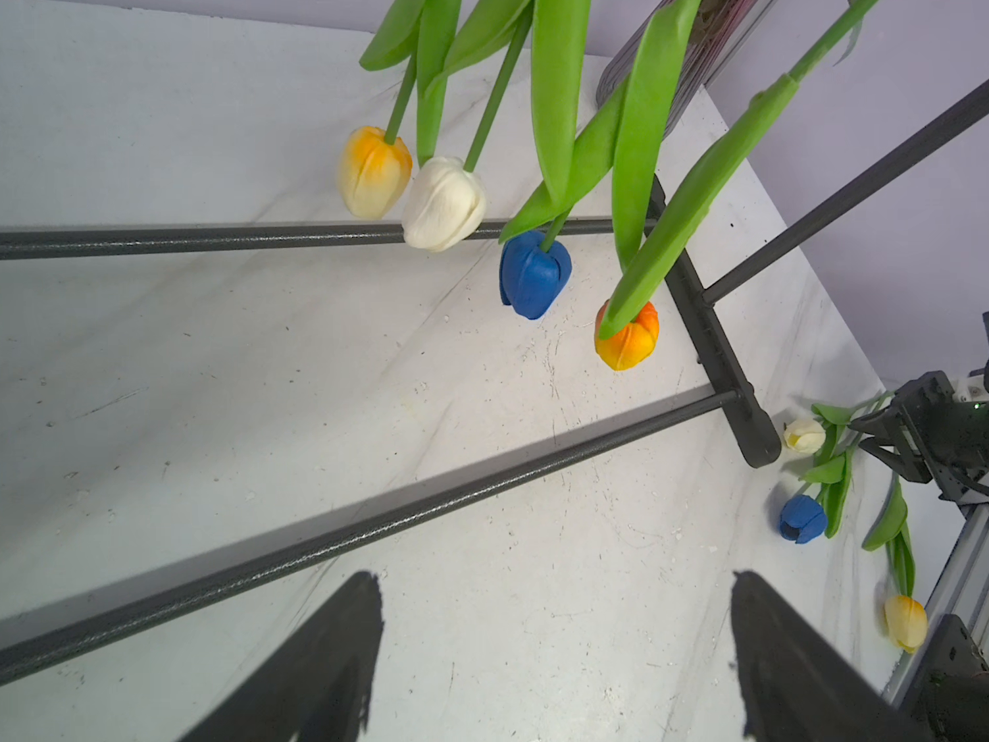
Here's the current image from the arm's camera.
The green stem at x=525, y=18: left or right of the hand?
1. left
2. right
1
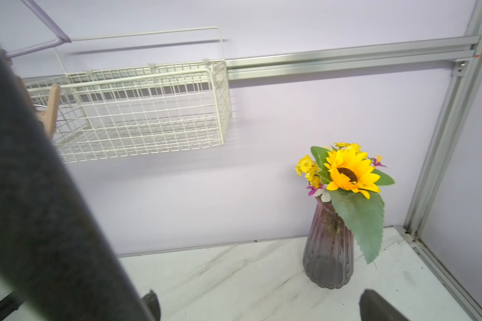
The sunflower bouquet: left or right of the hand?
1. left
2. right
2
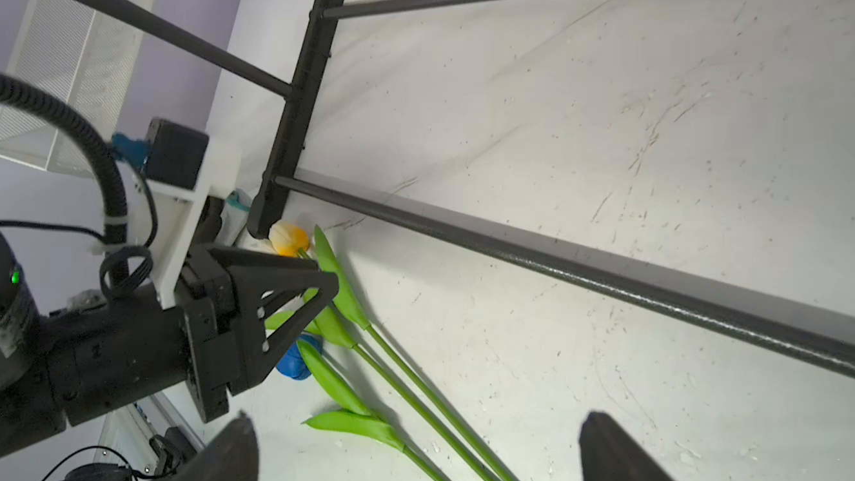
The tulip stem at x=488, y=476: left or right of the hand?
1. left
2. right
2
